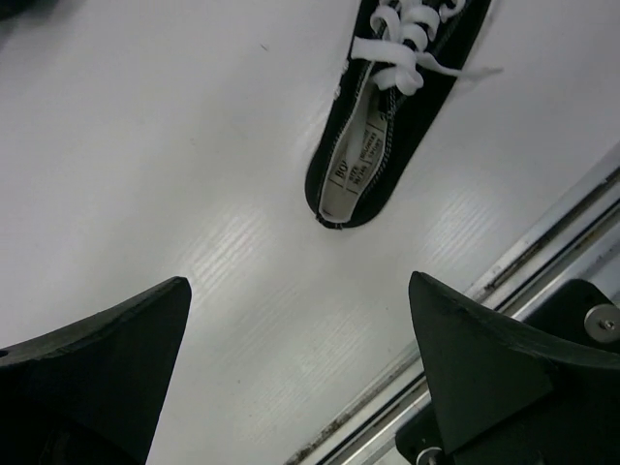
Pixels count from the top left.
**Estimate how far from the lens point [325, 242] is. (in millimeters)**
Approx. 304 millimeters

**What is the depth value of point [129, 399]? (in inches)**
Approx. 3.9 inches

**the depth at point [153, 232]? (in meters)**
Approx. 0.315 meters

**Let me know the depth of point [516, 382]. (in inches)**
Approx. 2.8 inches

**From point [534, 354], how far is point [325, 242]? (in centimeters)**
Approx. 23.6 centimeters

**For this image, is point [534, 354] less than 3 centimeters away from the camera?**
No

